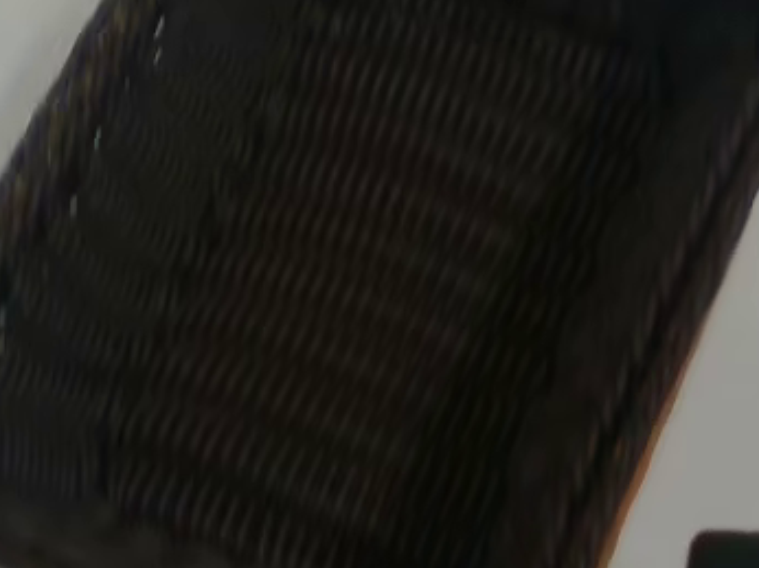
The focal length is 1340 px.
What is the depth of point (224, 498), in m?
0.501
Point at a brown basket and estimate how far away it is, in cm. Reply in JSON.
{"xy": [292, 358], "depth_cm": 51.3}
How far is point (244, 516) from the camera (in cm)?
49.8
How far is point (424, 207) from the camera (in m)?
0.523
